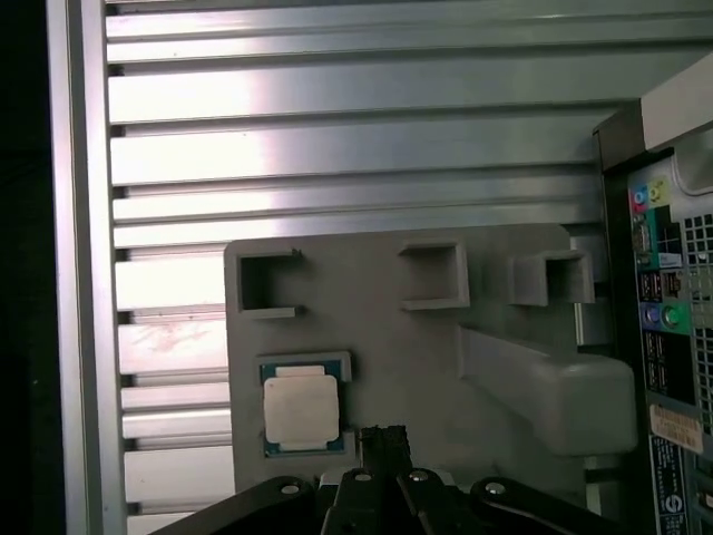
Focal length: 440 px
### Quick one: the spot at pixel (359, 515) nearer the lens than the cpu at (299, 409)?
Yep.

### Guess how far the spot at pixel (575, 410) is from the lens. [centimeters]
13.5 cm.

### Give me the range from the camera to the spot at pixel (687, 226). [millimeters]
225 mm.

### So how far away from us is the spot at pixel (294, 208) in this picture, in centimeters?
28.3 cm.

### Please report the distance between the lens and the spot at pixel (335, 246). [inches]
10.9 in.

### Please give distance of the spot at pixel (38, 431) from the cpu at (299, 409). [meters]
1.157 m.

